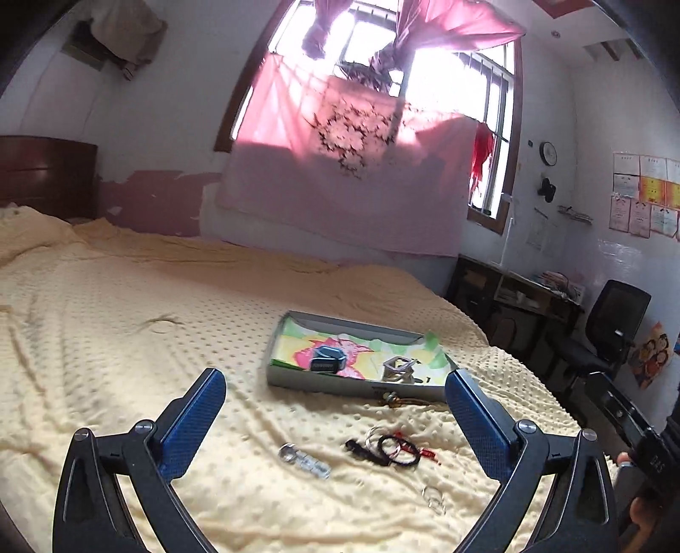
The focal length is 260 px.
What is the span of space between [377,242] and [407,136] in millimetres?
625

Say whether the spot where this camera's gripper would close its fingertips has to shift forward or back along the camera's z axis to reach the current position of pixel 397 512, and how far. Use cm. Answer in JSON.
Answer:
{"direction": "forward", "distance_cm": 5.3}

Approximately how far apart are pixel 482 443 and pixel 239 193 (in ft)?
4.456

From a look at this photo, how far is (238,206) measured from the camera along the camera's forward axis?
1201 mm

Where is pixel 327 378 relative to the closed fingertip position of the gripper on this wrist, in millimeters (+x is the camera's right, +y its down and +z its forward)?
(-13, 80, 225)

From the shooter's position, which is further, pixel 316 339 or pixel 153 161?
pixel 153 161

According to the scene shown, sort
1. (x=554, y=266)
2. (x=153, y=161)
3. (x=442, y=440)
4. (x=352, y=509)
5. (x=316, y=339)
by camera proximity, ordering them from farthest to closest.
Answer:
(x=554, y=266), (x=153, y=161), (x=316, y=339), (x=442, y=440), (x=352, y=509)

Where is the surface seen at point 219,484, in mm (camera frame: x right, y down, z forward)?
(-103, 165, 170)

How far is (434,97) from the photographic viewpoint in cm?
114.4

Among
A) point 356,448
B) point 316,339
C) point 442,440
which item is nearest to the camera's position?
point 356,448

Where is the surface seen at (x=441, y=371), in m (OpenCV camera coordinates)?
(0.216, 0.154, 0.492)

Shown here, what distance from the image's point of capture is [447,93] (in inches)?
45.06

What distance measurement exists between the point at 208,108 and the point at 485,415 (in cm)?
158.1

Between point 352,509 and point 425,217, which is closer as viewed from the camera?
point 352,509

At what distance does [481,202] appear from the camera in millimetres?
1432

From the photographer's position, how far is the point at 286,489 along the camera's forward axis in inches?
7.71

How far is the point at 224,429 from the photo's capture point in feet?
0.839

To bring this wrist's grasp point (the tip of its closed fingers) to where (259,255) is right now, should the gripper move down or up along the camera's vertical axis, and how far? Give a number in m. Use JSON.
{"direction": "up", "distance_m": 0.227}

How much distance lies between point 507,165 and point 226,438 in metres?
1.923

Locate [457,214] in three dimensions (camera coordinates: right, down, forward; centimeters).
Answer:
(68.1, -46.1, 131.4)

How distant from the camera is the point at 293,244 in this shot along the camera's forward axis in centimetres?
130.3

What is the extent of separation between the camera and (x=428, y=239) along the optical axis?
4.386 ft

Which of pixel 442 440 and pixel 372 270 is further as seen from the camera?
pixel 372 270

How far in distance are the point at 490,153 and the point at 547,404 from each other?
154.2 centimetres

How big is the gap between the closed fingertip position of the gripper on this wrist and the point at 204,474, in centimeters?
17.6

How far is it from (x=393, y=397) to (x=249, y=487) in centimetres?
23.9

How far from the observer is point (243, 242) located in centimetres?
127.1
